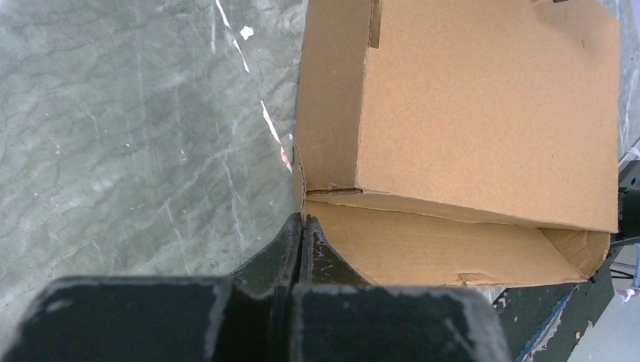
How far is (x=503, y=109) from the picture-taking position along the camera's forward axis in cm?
18.2

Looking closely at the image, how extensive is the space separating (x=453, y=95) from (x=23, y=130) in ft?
0.623

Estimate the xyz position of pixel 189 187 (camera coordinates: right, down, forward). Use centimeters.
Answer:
(-6.3, 0.2, 15.8)

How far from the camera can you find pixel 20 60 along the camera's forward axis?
5.05 inches

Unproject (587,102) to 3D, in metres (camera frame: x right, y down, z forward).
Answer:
(0.191, -0.057, 0.229)

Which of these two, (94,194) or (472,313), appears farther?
(94,194)

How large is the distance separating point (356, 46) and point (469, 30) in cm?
7.1

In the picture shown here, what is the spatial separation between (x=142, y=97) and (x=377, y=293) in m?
0.154

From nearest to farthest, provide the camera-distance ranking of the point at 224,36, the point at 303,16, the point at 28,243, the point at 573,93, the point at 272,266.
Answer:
the point at 272,266, the point at 28,243, the point at 224,36, the point at 303,16, the point at 573,93

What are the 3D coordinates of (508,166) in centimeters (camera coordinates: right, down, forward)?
(10.7, -0.9, 18.2)

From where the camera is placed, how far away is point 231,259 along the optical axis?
0.167 meters

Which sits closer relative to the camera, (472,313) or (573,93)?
(472,313)

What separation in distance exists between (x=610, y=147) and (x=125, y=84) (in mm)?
325

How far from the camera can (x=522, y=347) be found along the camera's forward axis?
289 mm

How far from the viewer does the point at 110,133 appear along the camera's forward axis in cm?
14.2

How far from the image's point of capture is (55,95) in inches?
5.24

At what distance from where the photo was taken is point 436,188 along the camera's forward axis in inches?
6.13

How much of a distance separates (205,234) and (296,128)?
0.075 meters

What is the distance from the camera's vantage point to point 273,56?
7.19 inches

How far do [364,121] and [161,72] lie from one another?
99mm

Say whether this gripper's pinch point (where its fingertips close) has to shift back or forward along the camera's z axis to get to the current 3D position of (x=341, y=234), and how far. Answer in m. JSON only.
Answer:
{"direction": "forward", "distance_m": 0.022}

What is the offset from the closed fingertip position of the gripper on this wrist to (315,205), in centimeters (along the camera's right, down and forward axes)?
(0.4, -0.5, 2.9)

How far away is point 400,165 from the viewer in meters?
0.146

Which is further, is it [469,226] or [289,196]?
[469,226]

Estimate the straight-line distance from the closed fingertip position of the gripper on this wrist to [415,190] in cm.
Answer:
5.2

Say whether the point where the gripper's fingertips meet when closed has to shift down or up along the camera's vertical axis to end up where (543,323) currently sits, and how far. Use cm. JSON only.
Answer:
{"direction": "down", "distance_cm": 11.7}

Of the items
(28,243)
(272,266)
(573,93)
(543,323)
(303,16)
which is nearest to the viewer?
(272,266)
